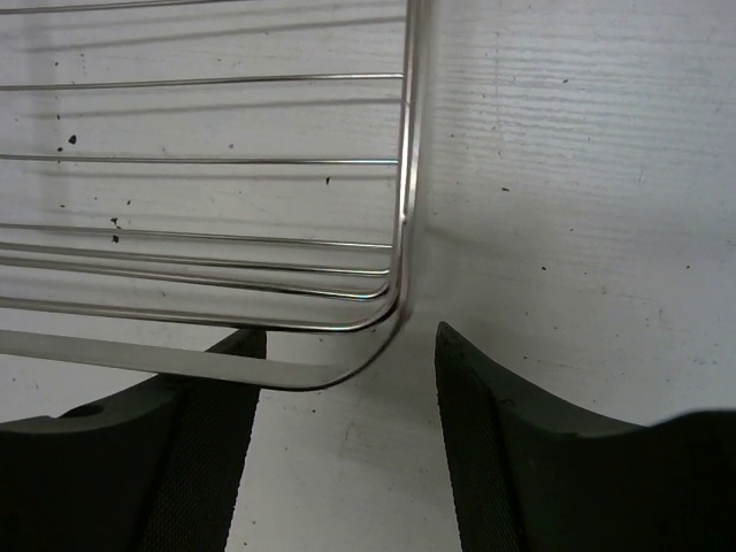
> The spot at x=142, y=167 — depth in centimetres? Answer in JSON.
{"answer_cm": 22}
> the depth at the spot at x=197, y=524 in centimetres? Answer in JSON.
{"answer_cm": 9}
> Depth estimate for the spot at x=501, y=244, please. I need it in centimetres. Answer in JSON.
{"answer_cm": 18}
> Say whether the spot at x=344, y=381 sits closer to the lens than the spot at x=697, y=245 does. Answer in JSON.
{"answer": false}
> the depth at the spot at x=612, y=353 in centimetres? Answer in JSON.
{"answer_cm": 17}
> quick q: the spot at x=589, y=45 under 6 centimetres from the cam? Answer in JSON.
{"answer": false}
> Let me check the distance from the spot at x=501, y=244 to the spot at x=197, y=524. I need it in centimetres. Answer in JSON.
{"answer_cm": 14}
